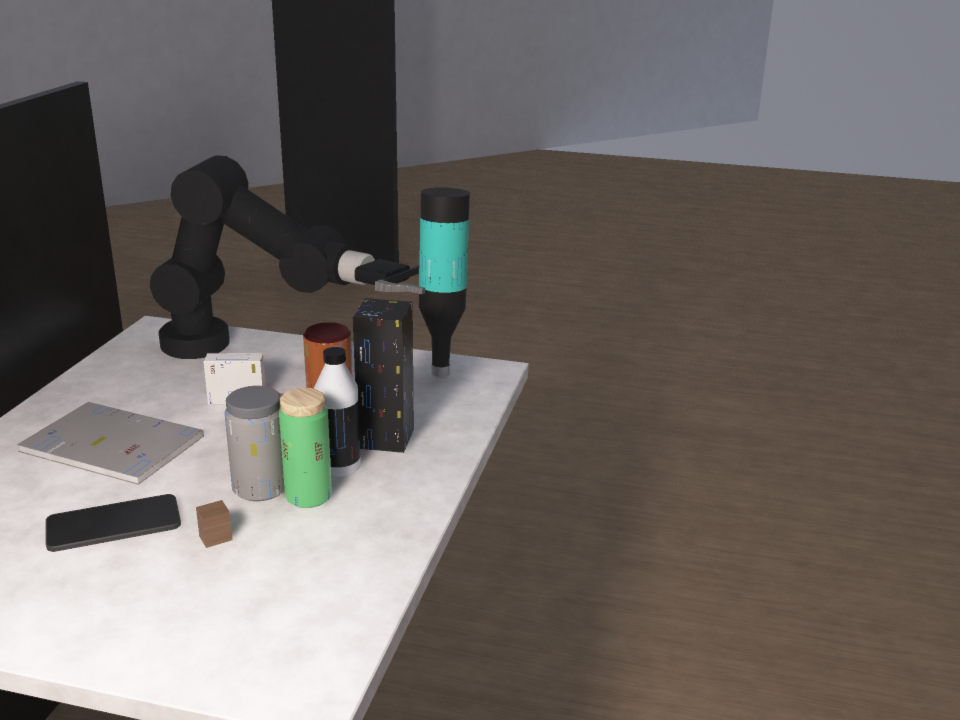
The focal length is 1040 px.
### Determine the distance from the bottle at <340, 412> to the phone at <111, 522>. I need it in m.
Around 0.32 m, point to point.

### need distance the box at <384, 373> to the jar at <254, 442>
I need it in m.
Close to 0.21 m.

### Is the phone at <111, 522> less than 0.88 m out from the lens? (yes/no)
no

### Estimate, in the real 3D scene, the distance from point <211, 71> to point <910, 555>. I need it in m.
Estimated: 3.64 m.

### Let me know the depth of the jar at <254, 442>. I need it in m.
Roughly 1.33 m.

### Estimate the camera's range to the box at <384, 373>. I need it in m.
About 1.44 m from the camera.

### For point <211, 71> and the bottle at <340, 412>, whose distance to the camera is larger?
I think point <211, 71>.

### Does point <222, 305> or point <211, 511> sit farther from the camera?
It would be point <222, 305>.

